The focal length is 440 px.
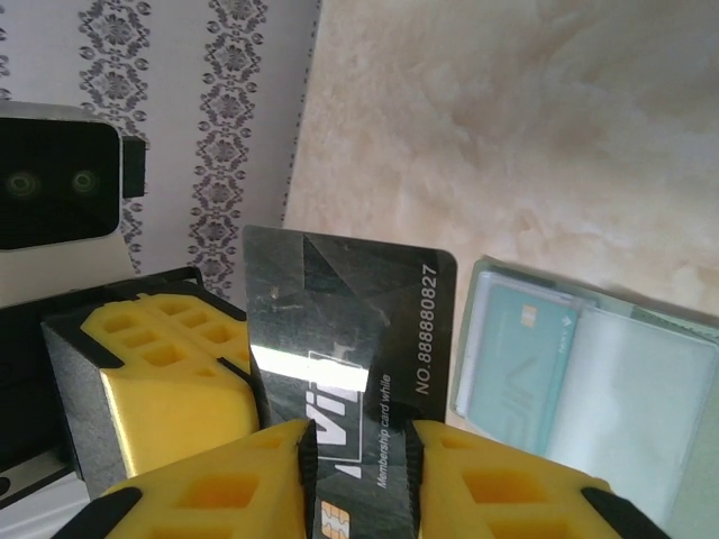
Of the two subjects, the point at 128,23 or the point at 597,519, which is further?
the point at 128,23

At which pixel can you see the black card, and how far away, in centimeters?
[348,337], 9.6 centimeters

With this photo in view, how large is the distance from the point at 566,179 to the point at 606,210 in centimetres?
2.8

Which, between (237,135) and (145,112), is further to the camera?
(237,135)

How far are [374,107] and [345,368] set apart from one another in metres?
0.341

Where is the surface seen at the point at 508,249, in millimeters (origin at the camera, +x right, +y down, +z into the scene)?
(88, -15, 262)

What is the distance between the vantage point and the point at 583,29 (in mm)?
219

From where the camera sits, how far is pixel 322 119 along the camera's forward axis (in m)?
0.488

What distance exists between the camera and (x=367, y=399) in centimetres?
9.7

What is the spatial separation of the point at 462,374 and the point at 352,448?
8.06 inches

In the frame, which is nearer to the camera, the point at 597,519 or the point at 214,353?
the point at 597,519

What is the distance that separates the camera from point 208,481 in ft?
0.232

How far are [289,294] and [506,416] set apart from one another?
0.674 feet

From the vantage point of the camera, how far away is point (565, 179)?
0.749ft

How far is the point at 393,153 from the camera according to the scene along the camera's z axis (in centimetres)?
36.6

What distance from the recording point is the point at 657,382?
0.615 ft

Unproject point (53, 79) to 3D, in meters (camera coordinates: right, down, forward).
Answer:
(-0.343, -0.219, 0.490)

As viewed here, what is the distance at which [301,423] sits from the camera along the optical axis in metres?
0.087
